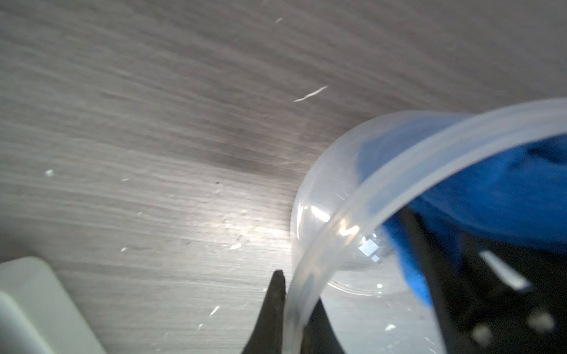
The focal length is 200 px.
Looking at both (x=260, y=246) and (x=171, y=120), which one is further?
(x=260, y=246)

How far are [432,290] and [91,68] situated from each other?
0.631ft

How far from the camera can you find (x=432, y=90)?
5.87 inches

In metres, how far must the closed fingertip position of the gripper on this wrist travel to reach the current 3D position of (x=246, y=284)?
0.078

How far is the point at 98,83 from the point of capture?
10.5 centimetres

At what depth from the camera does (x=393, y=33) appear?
13.2 cm

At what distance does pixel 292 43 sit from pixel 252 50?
25mm

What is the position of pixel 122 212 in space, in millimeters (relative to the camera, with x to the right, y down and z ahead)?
(-103, 24, 124)

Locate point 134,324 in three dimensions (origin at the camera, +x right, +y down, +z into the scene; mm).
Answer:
(-112, 105, 145)

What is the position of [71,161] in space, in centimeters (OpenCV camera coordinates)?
(-12.1, -0.5, 11.1)

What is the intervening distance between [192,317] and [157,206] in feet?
0.298

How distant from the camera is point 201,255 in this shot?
0.143 meters

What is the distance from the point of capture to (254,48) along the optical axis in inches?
4.59

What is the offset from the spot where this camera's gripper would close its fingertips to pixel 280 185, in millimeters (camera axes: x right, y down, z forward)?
(-5, -41, 47)

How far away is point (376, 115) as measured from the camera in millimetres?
145

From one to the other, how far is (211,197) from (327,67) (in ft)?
0.365

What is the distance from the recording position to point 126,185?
120 millimetres

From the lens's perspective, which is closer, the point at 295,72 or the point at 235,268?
the point at 295,72

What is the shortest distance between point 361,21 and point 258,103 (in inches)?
3.20

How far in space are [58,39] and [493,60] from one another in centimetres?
28.0

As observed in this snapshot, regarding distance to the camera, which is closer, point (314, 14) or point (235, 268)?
point (314, 14)

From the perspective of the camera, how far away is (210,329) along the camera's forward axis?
16.1 cm

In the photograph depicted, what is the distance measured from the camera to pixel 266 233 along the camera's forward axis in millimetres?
150

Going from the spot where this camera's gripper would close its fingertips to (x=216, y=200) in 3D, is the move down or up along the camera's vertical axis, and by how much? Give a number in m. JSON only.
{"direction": "up", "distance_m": 0.032}

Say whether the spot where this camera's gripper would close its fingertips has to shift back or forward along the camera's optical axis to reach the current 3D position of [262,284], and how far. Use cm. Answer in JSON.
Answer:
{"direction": "forward", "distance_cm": 6.6}
